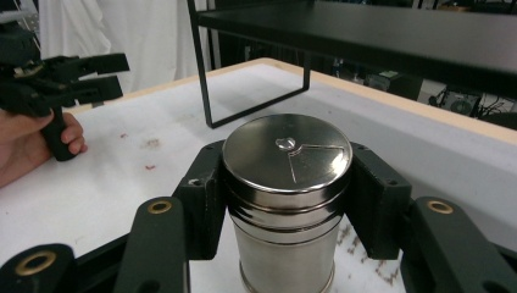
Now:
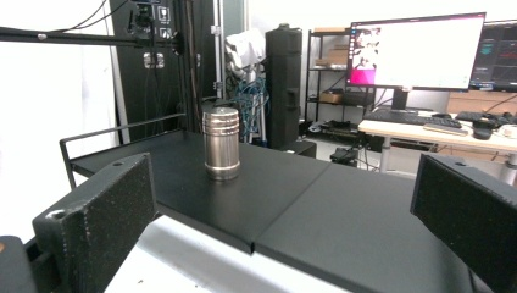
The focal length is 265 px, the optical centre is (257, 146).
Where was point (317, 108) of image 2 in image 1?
hidden
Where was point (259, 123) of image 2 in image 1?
hidden
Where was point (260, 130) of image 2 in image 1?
hidden
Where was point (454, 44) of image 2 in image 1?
out of view
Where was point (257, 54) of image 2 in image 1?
out of view
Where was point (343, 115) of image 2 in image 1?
hidden
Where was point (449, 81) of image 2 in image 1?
out of view
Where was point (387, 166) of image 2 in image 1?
out of view
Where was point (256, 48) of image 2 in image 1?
out of view
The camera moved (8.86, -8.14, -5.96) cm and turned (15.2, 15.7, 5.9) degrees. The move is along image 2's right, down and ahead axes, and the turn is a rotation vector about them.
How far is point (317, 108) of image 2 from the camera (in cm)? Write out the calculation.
Same point in image 1: hidden, so can't triangulate
Depth by eye ~ 346.2 cm
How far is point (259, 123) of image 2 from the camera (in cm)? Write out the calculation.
Same point in image 1: hidden, so can't triangulate
Depth by eye ~ 256.3 cm
